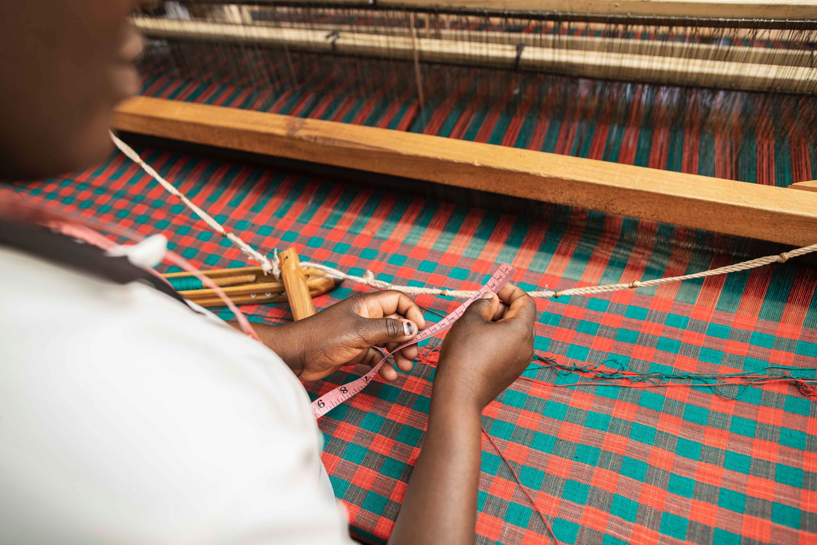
direct distance the pink measuring tape at pixel [425, 333]–the white rope cord at pixel [200, 212]: 29.5 cm
the white rope cord at pixel [200, 212] farther than the spot at pixel [568, 466] by: 18.8 cm
Euclidean distance the spot at pixel [567, 322] to the spot at pixel [517, 101]: 34.2 cm
depth of the pink measuring tape: 64.1 cm
proximity winner the spot at pixel [567, 322] vs the spot at pixel [352, 112]: The spot at pixel [567, 322]
the spot at pixel [517, 101] camera depth: 88.7 cm
true distance the spot at pixel [568, 466] to the spot at pixel [352, 112]: 56.2 cm
